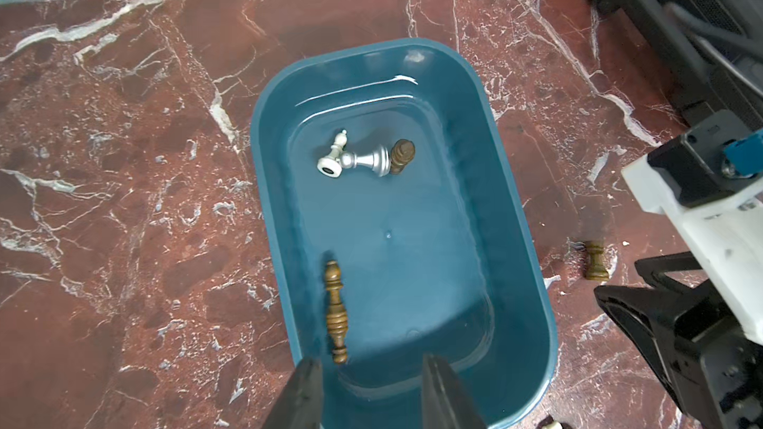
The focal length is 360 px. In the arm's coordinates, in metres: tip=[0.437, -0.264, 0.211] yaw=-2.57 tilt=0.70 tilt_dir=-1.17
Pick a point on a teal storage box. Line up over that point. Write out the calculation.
Teal storage box: at (413, 273)
Going straight down, the gripper lands at: (339, 297)
Offset right in the picture ≈ 0.060 m
Offset up in the picture ≈ 0.016 m
Picture right, in the arm's axes = (cos(yaw), sin(yaw)) = (cos(-2.57), sin(-2.57)) = (-0.841, -0.541)
Picture up, in the arm's axes = (-sin(yaw), cos(yaw)) = (0.541, -0.841)
Move = offset right × picture right + offset up × picture up = 0.060 × (-0.841, -0.541) + 0.016 × (0.541, -0.841) = (-0.042, -0.046) m
Target = tip + move = (0.437, -0.264) + (-0.042, -0.046) = (0.395, -0.310) m
Length of the move = √((-0.042)² + (-0.046)²) = 0.062 m
Lined up before the move (within 0.02 m)? 0.062 ≥ 0.02, so no
